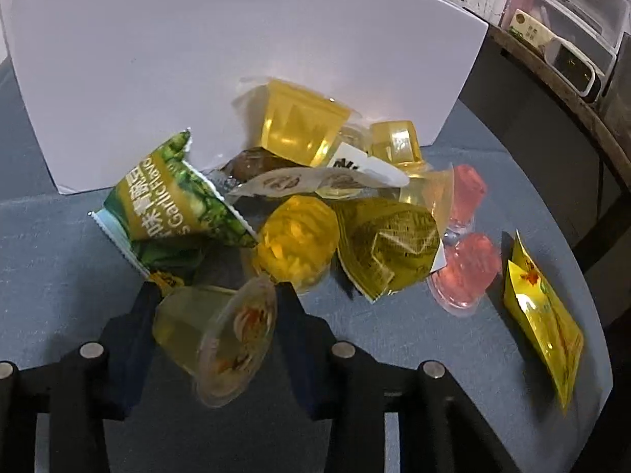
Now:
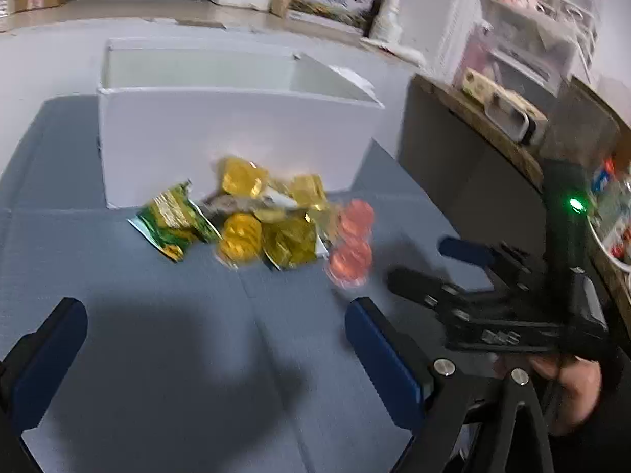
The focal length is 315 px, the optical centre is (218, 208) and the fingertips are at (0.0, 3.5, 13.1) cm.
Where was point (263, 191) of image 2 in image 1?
[338, 152]
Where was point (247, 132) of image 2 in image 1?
[295, 42]
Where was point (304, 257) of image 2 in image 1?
[414, 277]
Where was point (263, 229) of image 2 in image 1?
[341, 226]
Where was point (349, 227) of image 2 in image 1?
[457, 209]
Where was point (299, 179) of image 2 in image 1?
[378, 126]
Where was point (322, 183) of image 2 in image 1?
[416, 134]
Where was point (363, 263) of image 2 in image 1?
[486, 272]
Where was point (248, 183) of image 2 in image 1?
[314, 136]
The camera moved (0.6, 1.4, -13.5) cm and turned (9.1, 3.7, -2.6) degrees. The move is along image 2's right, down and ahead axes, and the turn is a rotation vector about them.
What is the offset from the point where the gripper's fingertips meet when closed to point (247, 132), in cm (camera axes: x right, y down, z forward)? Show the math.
Same point in image 1: (295, 42)
Lens distortion: too large to triangulate
Depth by eye ≈ 27.0 cm
Right of the camera ≈ 2.6 cm
Down from the camera ≈ -6.7 cm
Offset = (right, down, depth) - fingertips = (2.6, -6.7, 27.0) - (0.0, 3.5, 13.1) = (2.6, -10.2, 13.9) cm
Between the fingers? no
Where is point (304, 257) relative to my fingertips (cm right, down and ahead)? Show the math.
Same point in image 1: (414, 277)
Lens distortion: too large to triangulate
Depth by eye ≈ 24.8 cm
Right of the camera ≈ 7.0 cm
Down from the camera ≈ 4.0 cm
Offset = (right, down, depth) - fingertips = (7.0, 4.0, 24.8) - (0.0, 3.5, 13.1) = (7.0, 0.5, 11.7) cm
Between the fingers? no
